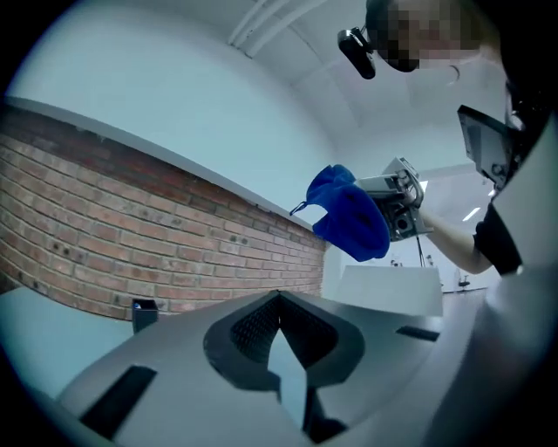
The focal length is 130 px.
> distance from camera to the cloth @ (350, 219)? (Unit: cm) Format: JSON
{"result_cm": 15.6}
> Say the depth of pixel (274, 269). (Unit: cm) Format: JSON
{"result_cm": 89.4}
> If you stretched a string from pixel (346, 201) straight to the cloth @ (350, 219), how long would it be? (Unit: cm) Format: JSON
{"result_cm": 2.5}
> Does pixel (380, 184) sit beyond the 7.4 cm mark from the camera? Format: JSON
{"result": true}
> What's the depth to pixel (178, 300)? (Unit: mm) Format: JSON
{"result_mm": 447}
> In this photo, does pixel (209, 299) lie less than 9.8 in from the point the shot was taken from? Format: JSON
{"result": false}
